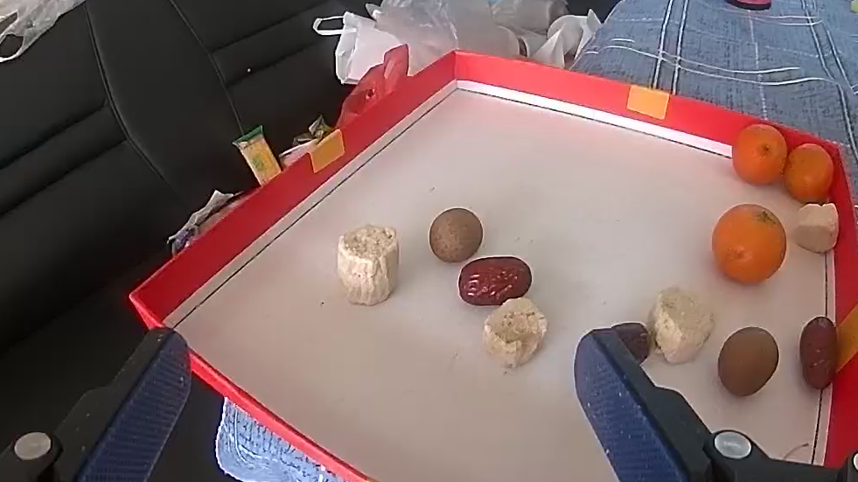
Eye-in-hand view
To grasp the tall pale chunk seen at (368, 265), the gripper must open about 2.4 centimeters.
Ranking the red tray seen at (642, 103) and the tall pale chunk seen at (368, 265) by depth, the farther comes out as the red tray.
